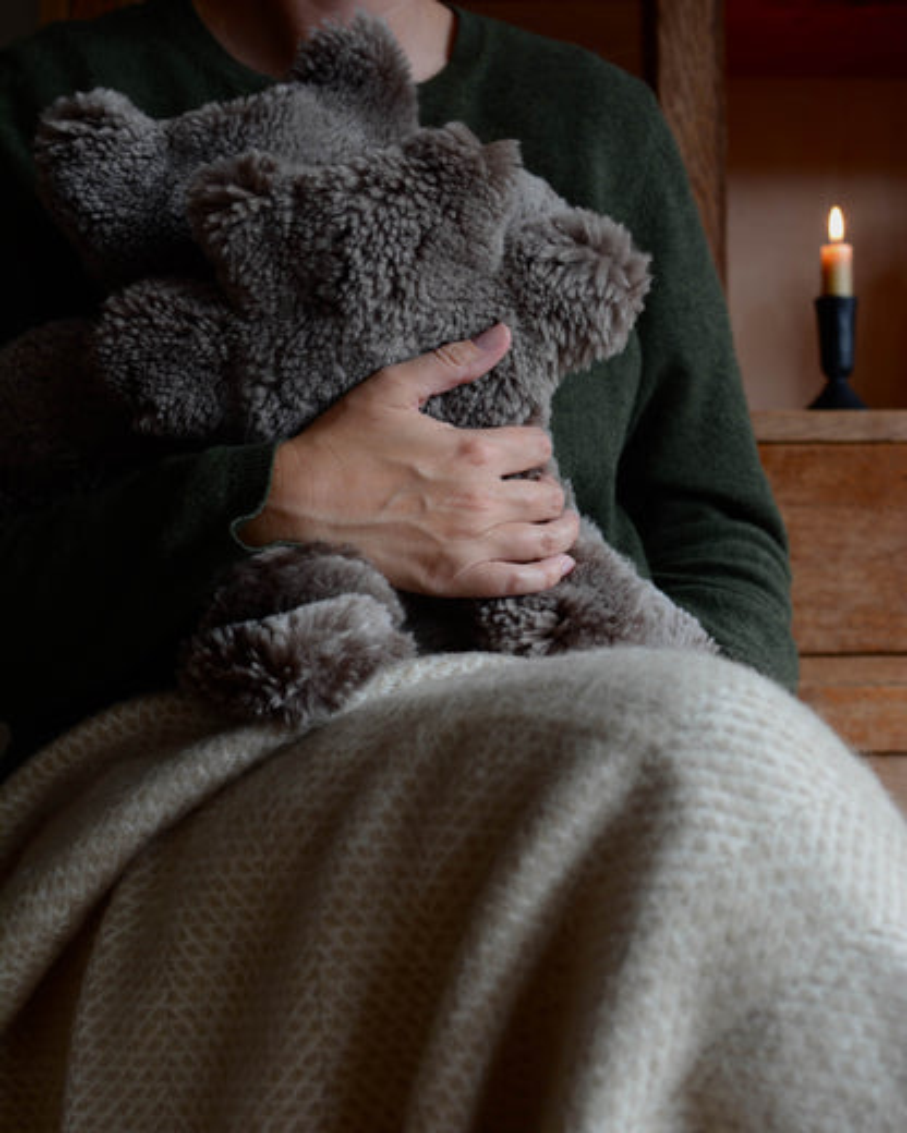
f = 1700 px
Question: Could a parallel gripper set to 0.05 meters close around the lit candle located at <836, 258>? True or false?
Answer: True

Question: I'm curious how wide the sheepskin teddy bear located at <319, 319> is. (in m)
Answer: 0.26 meters

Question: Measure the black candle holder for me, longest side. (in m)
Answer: 0.10 meters

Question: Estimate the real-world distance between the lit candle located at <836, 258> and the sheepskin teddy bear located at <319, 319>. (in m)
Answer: 0.71 meters

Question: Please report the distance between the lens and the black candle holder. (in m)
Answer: 1.46 meters

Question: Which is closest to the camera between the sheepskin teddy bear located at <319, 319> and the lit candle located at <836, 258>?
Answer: The sheepskin teddy bear

